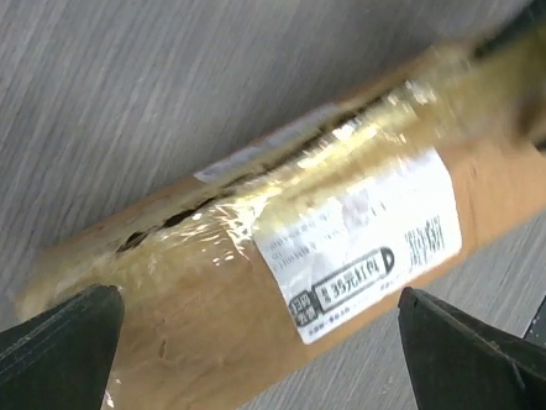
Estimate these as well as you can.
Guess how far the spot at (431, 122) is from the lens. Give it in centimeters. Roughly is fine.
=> 18
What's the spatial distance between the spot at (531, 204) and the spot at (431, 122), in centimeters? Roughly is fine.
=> 6
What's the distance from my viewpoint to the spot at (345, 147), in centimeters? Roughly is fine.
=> 17
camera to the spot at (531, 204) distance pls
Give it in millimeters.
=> 197
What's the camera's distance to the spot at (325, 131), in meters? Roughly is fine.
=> 0.17
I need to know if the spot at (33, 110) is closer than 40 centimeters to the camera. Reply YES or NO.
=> YES.
